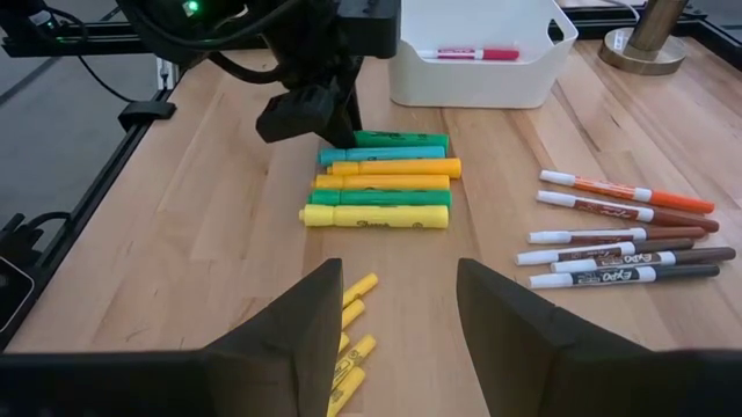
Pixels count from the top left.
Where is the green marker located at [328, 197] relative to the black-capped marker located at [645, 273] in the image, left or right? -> left
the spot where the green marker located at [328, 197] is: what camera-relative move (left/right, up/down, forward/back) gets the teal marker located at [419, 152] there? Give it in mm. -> left: 81, then down: 44, then back: 37
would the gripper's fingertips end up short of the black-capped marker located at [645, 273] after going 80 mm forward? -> yes
